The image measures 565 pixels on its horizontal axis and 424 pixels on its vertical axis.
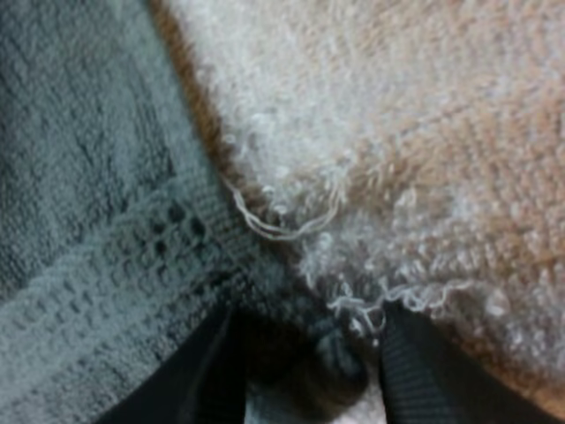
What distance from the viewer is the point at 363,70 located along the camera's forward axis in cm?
10.8

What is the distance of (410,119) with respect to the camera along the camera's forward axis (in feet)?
0.345

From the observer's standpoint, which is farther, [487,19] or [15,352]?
[15,352]

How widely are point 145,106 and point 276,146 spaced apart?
0.108ft

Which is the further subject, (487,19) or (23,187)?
(23,187)

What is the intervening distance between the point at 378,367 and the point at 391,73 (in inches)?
2.52

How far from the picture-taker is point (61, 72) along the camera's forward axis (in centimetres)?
12.8

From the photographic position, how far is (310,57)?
11.0 cm

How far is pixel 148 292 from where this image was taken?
0.127 metres

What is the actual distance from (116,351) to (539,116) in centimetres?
10.8

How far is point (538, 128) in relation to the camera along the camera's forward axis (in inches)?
3.88

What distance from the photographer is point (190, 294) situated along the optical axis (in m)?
0.126

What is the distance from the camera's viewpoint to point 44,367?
140 mm

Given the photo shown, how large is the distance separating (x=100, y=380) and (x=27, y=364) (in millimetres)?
20

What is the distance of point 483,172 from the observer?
0.103m

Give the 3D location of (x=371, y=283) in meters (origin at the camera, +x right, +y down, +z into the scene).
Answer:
(0.018, 0.014, 0.117)

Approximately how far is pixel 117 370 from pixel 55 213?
0.042 metres

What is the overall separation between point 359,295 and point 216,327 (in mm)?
33

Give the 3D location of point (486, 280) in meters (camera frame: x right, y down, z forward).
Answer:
(0.040, 0.012, 0.109)

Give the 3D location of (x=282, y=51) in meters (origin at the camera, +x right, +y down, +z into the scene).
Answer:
(-0.001, -0.035, 0.111)
